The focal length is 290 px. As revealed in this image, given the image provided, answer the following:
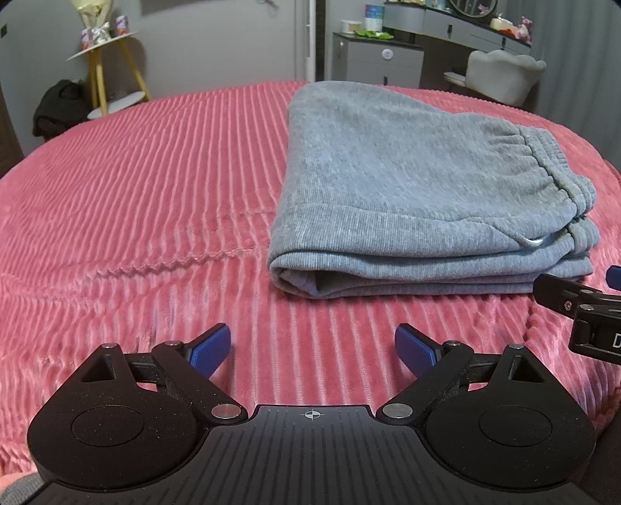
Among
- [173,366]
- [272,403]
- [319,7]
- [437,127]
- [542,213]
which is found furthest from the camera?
[319,7]

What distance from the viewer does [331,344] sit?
172 millimetres

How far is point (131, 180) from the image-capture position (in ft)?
0.950

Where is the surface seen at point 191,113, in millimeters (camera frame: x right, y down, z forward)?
(-208, -251, 431)

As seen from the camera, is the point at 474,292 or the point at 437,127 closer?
the point at 474,292

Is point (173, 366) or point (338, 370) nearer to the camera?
point (173, 366)

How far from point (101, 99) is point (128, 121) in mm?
1264

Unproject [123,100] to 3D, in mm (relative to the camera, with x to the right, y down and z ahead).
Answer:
(-1191, -996, 1364)

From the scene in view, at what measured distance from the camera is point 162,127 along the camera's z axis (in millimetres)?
398

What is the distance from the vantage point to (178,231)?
23.3 cm

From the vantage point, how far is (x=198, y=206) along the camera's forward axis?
0.838 feet

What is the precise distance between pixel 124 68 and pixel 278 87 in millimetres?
1720

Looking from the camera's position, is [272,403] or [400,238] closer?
[272,403]

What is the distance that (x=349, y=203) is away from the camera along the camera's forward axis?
21.0 cm

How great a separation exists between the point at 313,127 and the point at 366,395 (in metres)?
0.247

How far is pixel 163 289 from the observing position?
19.4 cm

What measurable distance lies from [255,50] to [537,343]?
202.9cm

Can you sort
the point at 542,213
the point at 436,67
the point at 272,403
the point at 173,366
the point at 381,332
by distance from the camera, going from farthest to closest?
1. the point at 436,67
2. the point at 542,213
3. the point at 381,332
4. the point at 272,403
5. the point at 173,366

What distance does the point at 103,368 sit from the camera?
0.245 ft

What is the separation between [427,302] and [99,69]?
190.3 cm

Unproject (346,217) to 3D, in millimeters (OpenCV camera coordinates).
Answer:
(24, -28, 201)

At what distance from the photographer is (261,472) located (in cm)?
4.4

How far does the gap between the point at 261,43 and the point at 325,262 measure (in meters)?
1.938
